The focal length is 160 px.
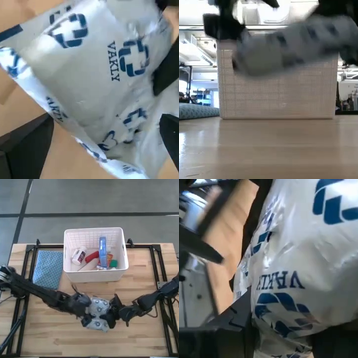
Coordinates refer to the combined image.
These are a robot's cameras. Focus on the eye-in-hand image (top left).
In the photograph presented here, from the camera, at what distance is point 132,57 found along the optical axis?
104mm

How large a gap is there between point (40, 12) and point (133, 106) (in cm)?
24.0

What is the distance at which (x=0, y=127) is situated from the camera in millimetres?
201

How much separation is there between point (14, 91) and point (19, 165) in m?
0.174

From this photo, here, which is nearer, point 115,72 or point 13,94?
point 115,72

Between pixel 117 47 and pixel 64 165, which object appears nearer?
pixel 117 47

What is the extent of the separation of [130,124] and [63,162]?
0.445ft

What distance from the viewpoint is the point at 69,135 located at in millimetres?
225

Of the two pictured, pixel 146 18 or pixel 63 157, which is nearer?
pixel 146 18

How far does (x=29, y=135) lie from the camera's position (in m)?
0.073

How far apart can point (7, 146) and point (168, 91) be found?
12.7 centimetres

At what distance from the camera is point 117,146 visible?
4.38 inches

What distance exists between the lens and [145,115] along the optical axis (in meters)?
0.122

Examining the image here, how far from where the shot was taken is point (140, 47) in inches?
4.16

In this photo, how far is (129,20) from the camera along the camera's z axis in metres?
0.100

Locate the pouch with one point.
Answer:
(96, 74)

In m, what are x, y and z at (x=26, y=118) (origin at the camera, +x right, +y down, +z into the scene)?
(-0.083, 0.039, 0.214)

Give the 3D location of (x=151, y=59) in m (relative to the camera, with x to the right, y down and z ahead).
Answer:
(0.044, -0.021, 0.113)
